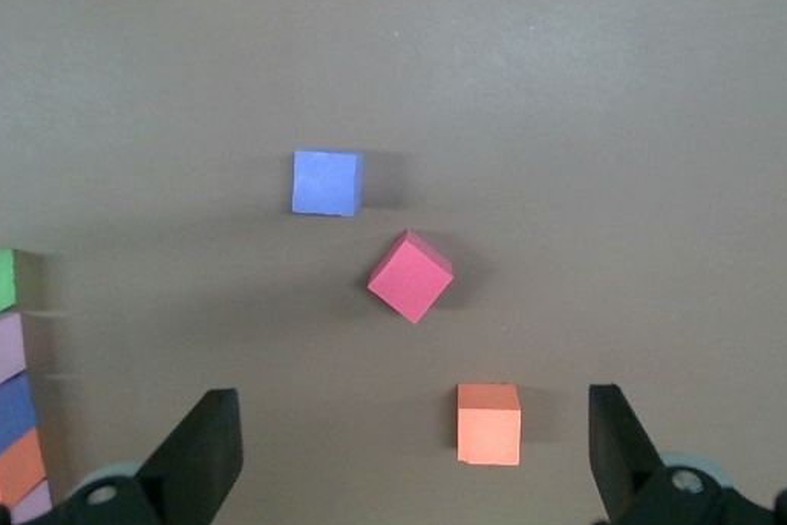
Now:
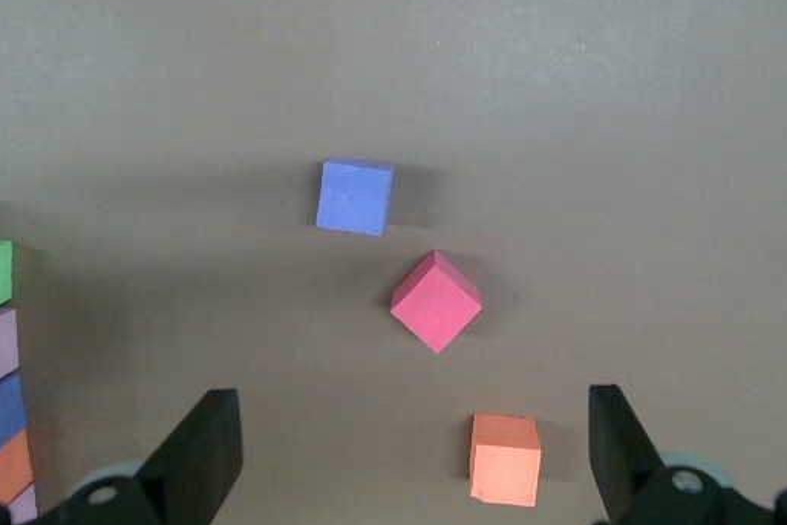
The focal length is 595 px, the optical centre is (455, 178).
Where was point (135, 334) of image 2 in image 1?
[133, 329]
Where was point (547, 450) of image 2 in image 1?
[528, 412]
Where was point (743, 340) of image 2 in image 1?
[708, 295]
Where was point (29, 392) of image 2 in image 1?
[37, 392]
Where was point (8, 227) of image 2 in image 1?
[8, 236]
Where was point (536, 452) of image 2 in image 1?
[516, 412]
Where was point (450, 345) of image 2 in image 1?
[427, 316]
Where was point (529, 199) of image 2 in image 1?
[493, 175]
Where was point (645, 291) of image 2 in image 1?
[610, 255]
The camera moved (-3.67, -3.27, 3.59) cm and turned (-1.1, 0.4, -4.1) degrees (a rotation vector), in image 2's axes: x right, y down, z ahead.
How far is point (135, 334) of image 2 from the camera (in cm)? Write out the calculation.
In image 1: (133, 329)
Lens distortion: small
Corrected for the turn = (133, 329) rotated by (1.1, -0.4, 4.1) degrees = (119, 294)
Parallax in y = 294 − 334 = -40 px
Pixels from centre = 294 − 178 = 116 px
Depth = (focal length × move down − pixels from centre × move ahead) ÷ parallax = (595 × (-3.27) − 116 × 3.59) ÷ (-40) = (-1945.65 − 416.44) ÷ (-40) = -2362.09 ÷ (-40) = 59.1 cm
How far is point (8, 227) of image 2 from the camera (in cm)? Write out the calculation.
In image 1: (8, 236)
Lens distortion: small
Corrected for the turn = (8, 236) rotated by (1.1, -0.4, 4.1) degrees = (-1, 192)
Parallax in y = 192 − 227 = -35 px
Pixels from centre = 192 − 178 = 14 px
Depth = (focal length × move down − pixels from centre × move ahead) ÷ parallax = (595 × (-3.27) − 14 × 3.59) ÷ (-35) = (-1945.65 − 50.26) ÷ (-35) = -1995.91 ÷ (-35) = 57.0 cm
